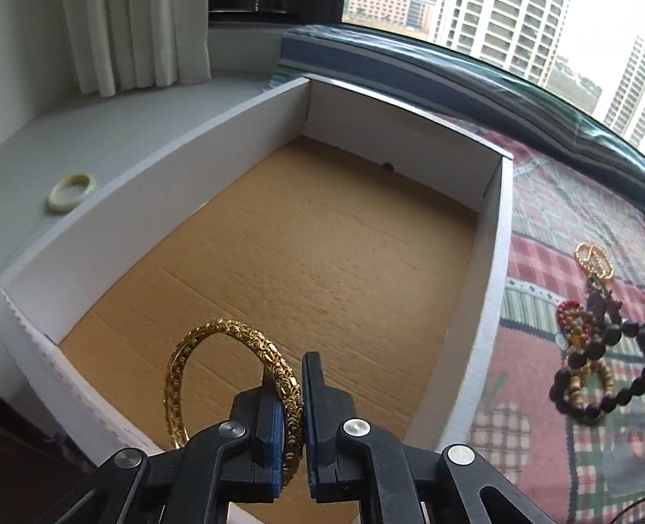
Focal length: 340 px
Report the depth value at the point at (374,367). In metres, please. 0.271 m
Report the depth value at the point at (416,8). In metres, please. 0.626 m
Report the depth value at the point at (492,232). In metres, please. 0.284 m
Report the depth value at the point at (247,252). In metres, please. 0.330 m
Report the depth value at the point at (437,105). In metres, please. 0.641 m
Report the depth value at the point at (225,48). In metres, please. 0.650 m
